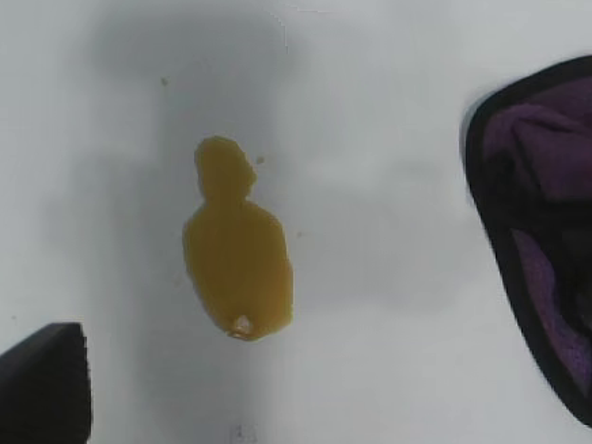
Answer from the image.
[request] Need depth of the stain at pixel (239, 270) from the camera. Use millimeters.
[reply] approx. 287 mm
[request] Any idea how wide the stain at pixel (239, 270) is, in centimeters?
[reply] approx. 4.5 cm
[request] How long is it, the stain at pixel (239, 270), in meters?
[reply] approx. 0.087 m
